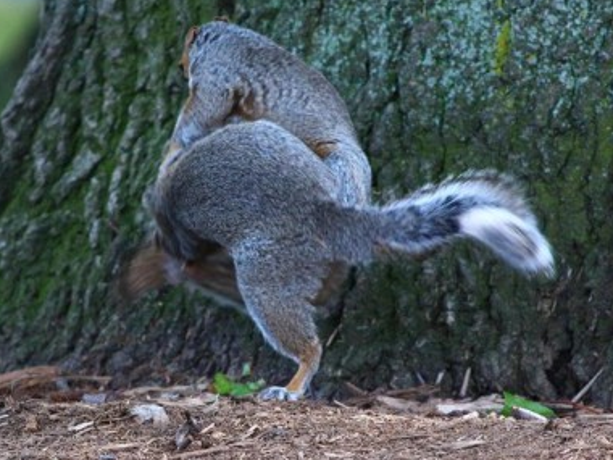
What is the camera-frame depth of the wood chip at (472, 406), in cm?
891.4
